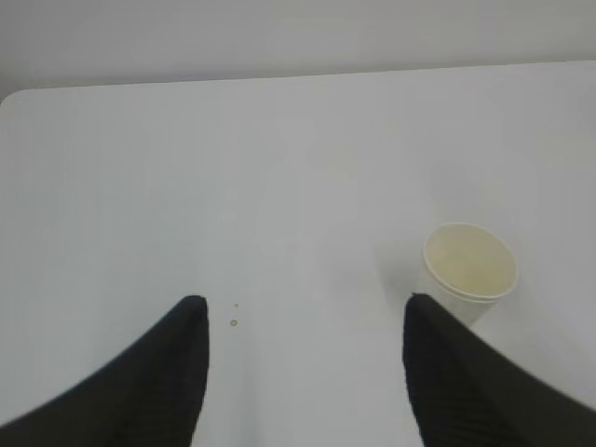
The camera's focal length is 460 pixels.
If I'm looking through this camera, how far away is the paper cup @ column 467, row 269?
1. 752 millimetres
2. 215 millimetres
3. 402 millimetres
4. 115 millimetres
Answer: 3
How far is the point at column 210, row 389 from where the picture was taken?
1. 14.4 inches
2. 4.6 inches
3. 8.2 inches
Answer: 1
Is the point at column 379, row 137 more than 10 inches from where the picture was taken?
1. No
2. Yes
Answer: 2
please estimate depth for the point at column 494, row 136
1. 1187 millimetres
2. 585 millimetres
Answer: 2
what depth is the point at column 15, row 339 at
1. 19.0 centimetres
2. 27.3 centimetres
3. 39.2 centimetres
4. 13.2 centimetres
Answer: 3
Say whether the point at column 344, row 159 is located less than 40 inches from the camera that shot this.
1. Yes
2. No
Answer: 1
